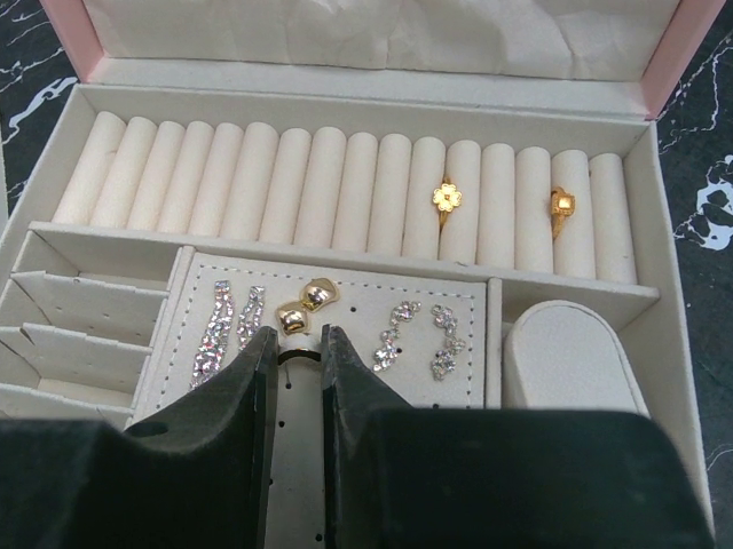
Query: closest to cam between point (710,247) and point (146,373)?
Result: point (146,373)
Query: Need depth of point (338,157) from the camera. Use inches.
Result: 7.8
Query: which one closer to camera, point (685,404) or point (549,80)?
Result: point (685,404)
